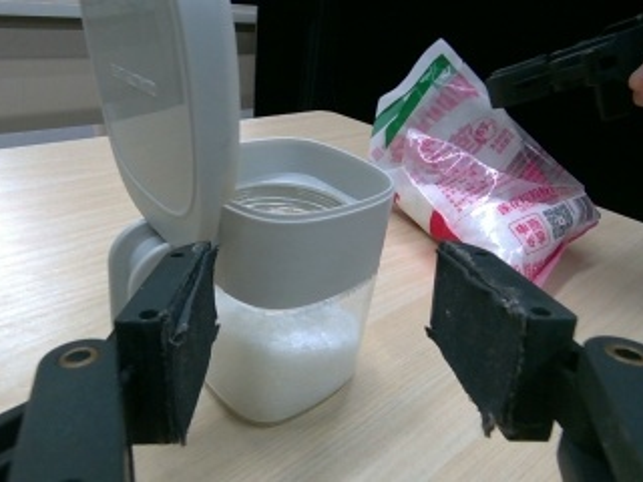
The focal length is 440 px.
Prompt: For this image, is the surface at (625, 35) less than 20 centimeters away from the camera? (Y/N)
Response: N

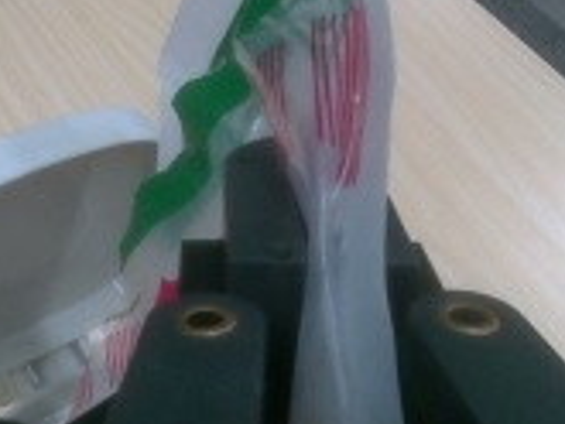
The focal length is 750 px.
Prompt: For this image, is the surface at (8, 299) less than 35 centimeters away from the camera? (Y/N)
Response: Y

